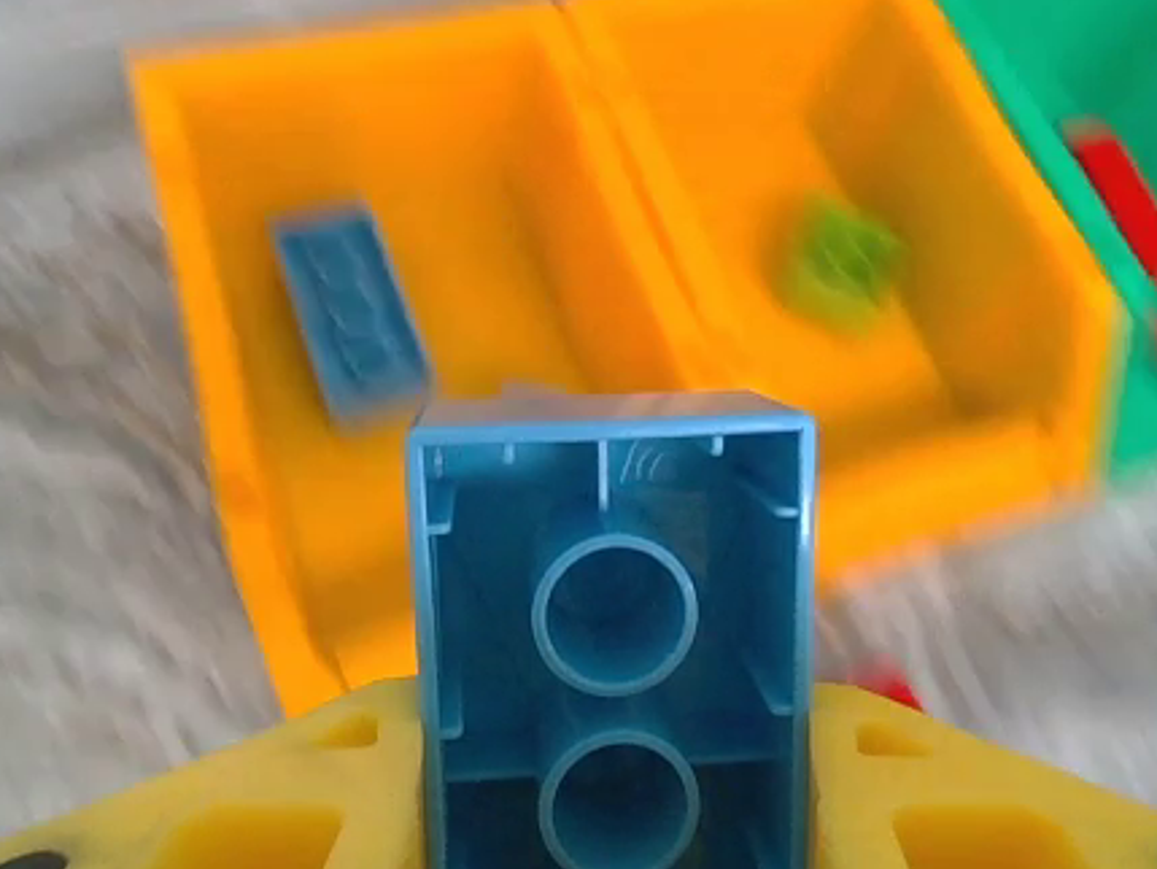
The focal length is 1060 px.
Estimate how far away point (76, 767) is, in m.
0.271
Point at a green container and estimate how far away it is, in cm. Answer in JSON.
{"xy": [1117, 20], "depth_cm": 40.1}
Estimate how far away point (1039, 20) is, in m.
0.392
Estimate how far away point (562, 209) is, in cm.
31.7
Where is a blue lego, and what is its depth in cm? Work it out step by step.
Pixel: (357, 325)
Endpoints: (299, 328), (400, 296)
Apparent size = √((400 - 299)² + (328 - 296)²) = 106 px
True size ≈ 3.0 cm
Distance from the camera = focal length × true size / apparent size = 1060 × 3.0 / 106 = 30.0 cm
